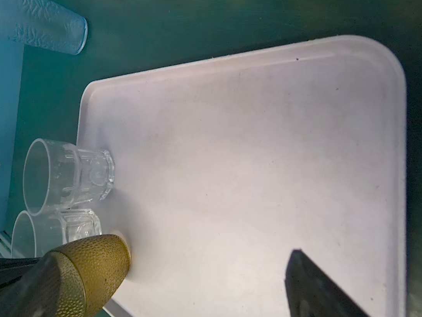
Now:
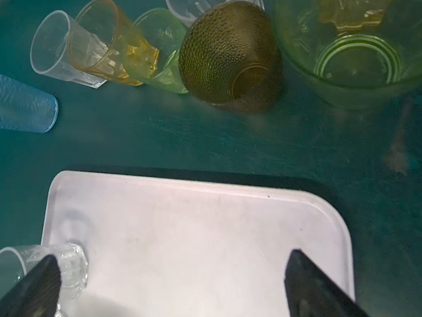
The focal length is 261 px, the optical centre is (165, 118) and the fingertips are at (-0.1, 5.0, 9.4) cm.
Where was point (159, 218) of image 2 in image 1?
[177, 110]
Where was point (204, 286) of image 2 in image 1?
[222, 169]
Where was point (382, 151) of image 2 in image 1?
out of view
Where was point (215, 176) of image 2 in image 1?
[236, 52]
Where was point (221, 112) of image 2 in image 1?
out of view
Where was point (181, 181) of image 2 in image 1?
[197, 63]
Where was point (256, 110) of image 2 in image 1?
out of view
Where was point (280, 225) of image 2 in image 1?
[310, 88]
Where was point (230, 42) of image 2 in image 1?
out of view
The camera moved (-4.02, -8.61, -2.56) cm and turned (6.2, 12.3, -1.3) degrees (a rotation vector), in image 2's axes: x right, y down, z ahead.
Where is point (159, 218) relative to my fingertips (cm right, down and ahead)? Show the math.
In image 1: (177, 110)
Lens distortion: small, but non-square pixels can throw off triangulation
Depth by eye ≈ 30.2 cm
Right of the camera ≈ -0.7 cm
Down from the camera ≈ 10.8 cm
From the fingertips = (right, down, depth) - fingertips = (-0.7, 10.8, 30.2) - (-0.1, 5.0, 9.4) = (-0.6, 5.8, 20.8) cm
Between the fingers? no
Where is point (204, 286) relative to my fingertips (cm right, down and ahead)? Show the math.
In image 1: (222, 169)
Lens distortion: small, but non-square pixels can throw off triangulation
Depth by eye ≈ 26.0 cm
Right of the camera ≈ 3.9 cm
Down from the camera ≈ 15.7 cm
From the fingertips = (right, down, depth) - fingertips = (3.9, 15.7, 26.0) - (-0.1, 5.0, 9.4) = (4.0, 10.7, 16.6) cm
Between the fingers? no
